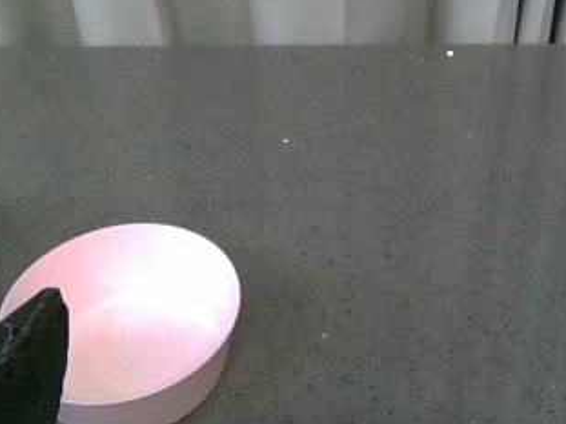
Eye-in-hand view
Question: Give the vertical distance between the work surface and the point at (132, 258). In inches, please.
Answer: 1.1

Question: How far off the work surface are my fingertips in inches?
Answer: 9.2

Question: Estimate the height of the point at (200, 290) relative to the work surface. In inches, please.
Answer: 0.7

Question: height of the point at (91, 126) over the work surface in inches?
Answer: 0.0

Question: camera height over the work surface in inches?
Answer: 12.1

